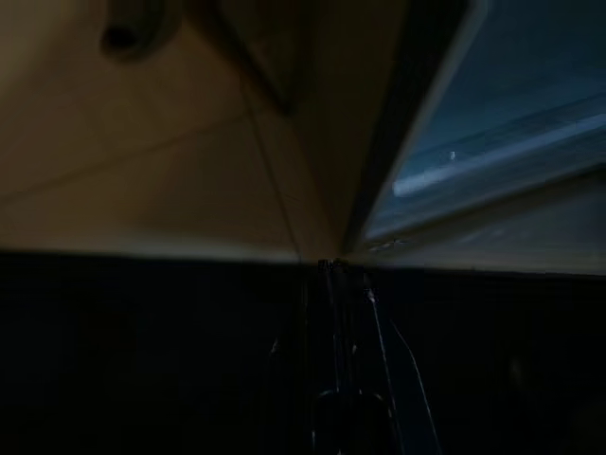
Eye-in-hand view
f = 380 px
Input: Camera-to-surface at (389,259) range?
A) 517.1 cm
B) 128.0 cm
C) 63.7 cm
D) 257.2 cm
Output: C
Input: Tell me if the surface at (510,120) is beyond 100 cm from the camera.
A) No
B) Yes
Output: A
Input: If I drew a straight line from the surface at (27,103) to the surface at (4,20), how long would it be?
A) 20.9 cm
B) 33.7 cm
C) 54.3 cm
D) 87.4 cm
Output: A
